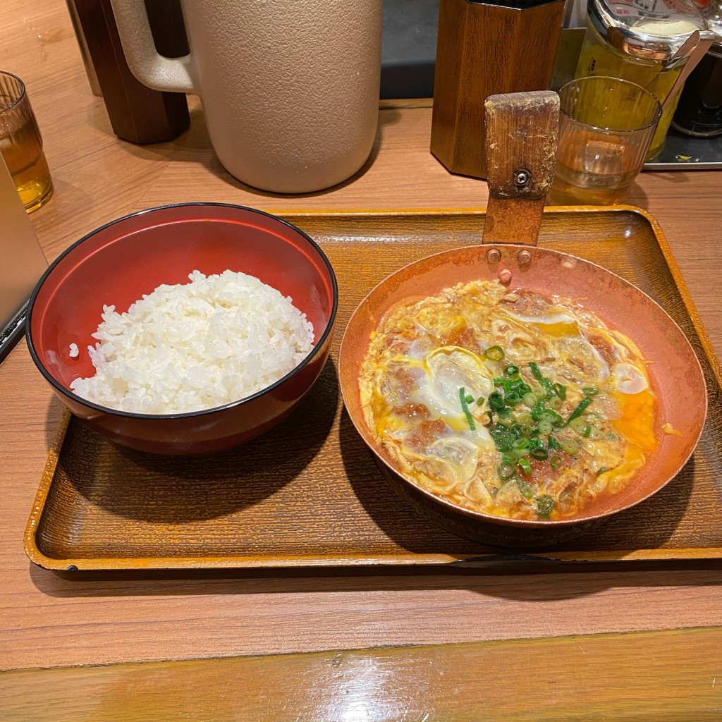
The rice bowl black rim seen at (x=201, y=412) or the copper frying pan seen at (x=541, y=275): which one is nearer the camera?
Pretty sure it's the rice bowl black rim.
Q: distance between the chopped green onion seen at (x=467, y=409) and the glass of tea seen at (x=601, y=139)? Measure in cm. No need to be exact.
Around 21 centimetres.
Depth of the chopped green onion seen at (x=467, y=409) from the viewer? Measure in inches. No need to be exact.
Roughly 18 inches from the viewpoint.
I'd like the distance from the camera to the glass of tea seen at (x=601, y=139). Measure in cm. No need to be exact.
It's about 56 centimetres away.
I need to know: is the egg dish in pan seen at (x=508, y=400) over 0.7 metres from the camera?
nope
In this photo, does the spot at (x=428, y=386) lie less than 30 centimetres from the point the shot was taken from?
nope
